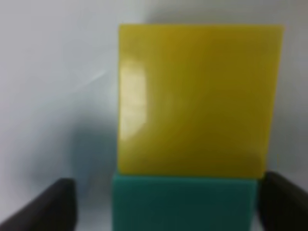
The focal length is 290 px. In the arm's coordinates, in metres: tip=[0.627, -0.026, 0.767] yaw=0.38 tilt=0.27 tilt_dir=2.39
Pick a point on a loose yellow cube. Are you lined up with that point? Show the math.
Loose yellow cube: pixel (197, 101)
Going straight down, the gripper lands at: (161, 188)
Gap right in the picture ≈ 0.013 m
Gap up in the picture ≈ 0.038 m
Picture right, in the arm's axes = (cos(yaw), sin(yaw)) = (cos(0.38), sin(0.38)) = (0.929, 0.371)
Picture up, in the arm's axes = (-sin(yaw), cos(yaw)) = (-0.371, 0.929)
Move = gap right × picture right + gap up × picture up = 0.013 × (0.929, 0.371) + 0.038 × (-0.371, 0.929) = (-0.002, 0.040) m
Target = tip + move = (0.627, -0.026) + (-0.002, 0.040) = (0.625, 0.014) m
Length of the move = √((-0.002)² + 0.040²) = 0.040 m
Lined up (within 0.02 m)? 0.040 ≥ 0.02, so no
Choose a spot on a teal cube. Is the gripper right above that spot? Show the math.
Teal cube: pixel (183, 202)
Going straight down, the gripper lands at: (161, 188)
Gap right in the picture ≈ 0.009 m
Gap up in the picture ≈ 0.005 m, ignoring height (the point only appears below the landing spot because of the viewpoint)
Picture right, in the arm's axes = (cos(yaw), sin(yaw)) = (cos(0.38), sin(0.38)) = (0.929, 0.371)
Picture up, in the arm's axes = (-sin(yaw), cos(yaw)) = (-0.371, 0.929)
Move = gap right × picture right + gap up × picture up = 0.009 × (0.929, 0.371) + 0.005 × (-0.371, 0.929) = (0.007, 0.008) m
Target = tip + move = (0.627, -0.026) + (0.007, 0.008) = (0.634, -0.018) m
Length of the move = √(0.007² + 0.008²) = 0.011 m
Lined up (within 0.02 m)? 0.011 < 0.02, so yes
